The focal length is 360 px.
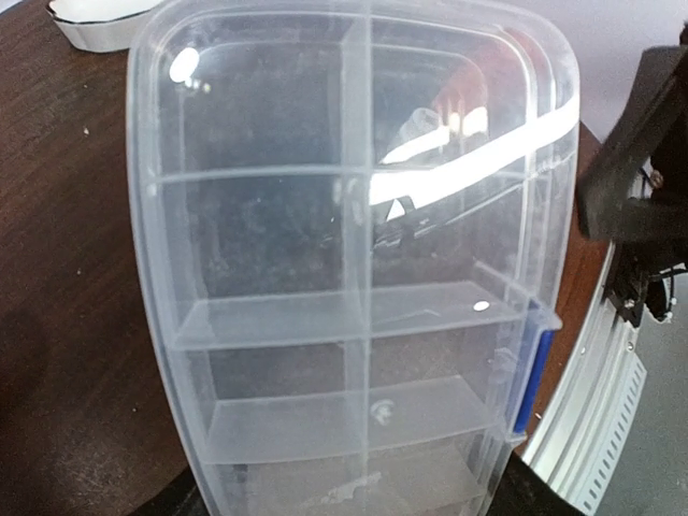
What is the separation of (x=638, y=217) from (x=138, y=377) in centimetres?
23.9

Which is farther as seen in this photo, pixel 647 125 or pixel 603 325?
pixel 603 325

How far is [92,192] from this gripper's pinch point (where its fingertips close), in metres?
0.233

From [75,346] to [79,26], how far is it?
25.0cm

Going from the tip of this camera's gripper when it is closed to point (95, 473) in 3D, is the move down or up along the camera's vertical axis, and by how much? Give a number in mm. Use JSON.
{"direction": "down", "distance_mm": 66}

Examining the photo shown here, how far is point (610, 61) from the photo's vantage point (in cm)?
37.7

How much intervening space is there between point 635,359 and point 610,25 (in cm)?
45.2

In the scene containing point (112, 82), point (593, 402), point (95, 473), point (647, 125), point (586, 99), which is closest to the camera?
point (647, 125)

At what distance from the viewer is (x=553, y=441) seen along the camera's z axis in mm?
247

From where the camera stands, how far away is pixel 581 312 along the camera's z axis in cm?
30.2

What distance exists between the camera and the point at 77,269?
18.3 centimetres

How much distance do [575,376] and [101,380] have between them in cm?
36.5

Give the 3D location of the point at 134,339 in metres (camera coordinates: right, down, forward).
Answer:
(-0.129, 0.041, 0.184)

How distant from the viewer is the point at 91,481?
0.147 meters

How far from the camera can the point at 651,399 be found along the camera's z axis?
30.3 centimetres

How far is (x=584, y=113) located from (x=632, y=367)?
1.224 ft

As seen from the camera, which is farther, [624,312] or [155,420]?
[624,312]

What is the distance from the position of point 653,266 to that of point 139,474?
1.690 ft

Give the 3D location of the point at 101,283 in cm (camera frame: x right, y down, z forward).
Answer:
(-15.5, 0.9, 18.6)

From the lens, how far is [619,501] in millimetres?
248

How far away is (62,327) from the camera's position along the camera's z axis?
169 millimetres

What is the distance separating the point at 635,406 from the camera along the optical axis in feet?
0.952

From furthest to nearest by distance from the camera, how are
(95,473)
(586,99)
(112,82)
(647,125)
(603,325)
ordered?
(586,99) → (603,325) → (112,82) → (95,473) → (647,125)

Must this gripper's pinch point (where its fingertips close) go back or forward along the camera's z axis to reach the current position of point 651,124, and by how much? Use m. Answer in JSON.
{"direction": "back", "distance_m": 0.026}

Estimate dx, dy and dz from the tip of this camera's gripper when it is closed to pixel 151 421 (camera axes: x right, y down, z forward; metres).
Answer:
(-0.117, 0.035, 0.079)

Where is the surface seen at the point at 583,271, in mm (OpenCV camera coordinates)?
(236, 3, 321)

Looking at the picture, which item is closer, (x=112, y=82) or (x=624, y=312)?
(x=112, y=82)
